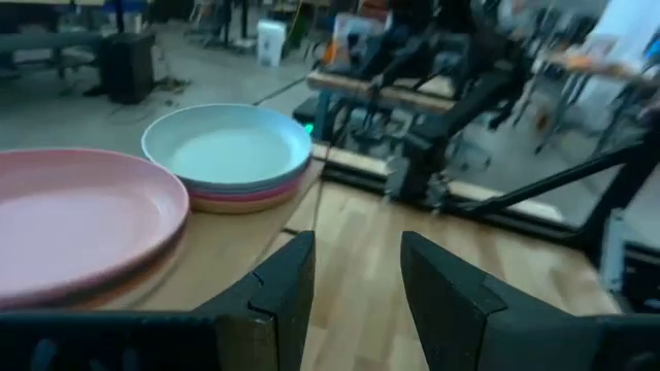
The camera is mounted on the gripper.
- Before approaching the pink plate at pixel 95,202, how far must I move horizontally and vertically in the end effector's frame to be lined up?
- Move the gripper 22.5 cm left and 5.8 cm down.
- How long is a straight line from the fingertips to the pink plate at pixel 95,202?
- My estimate: 29.3 cm.
